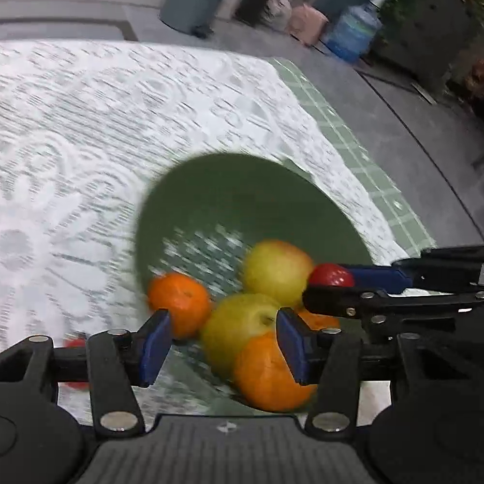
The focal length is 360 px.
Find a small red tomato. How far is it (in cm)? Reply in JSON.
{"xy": [331, 276], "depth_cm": 21.9}
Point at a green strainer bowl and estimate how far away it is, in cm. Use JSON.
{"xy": [225, 193], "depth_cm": 30.7}
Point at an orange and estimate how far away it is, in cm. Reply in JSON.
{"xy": [268, 374], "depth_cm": 18.0}
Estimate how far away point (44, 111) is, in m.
0.329
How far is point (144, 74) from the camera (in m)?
0.434
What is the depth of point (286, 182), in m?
0.305
